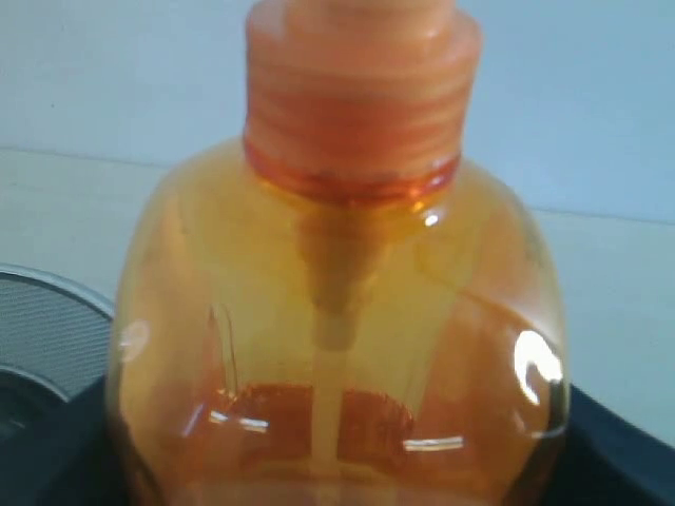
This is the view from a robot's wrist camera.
(1) distance camera the spot at pixel (x=614, y=20)
A rough figure will do. Tell me briefly.
Solution: The camera is 240mm from the spot at pixel (x=614, y=20).
(2) distance camera the spot at pixel (x=643, y=27)
A rough figure will do. Tell me briefly.
Solution: The camera is 240mm from the spot at pixel (x=643, y=27).
(3) distance camera the spot at pixel (x=66, y=209)
A rough figure will do. Tell me briefly.
Solution: The camera is 248mm from the spot at pixel (x=66, y=209).
(4) distance camera the spot at pixel (x=105, y=32)
A rough figure will do. Tell me briefly.
Solution: The camera is 245mm from the spot at pixel (x=105, y=32).
(5) distance camera the spot at pixel (x=584, y=278)
A rough figure will do. Tell me briefly.
Solution: The camera is 263mm from the spot at pixel (x=584, y=278).
(6) distance camera the spot at pixel (x=117, y=466)
A rough figure will do. Tell me briefly.
Solution: The camera is 67mm from the spot at pixel (x=117, y=466).
(7) Quick one: depth of the spot at pixel (x=589, y=72)? A rough figure will do. Tell me briefly.
Solution: I'd say 254mm.
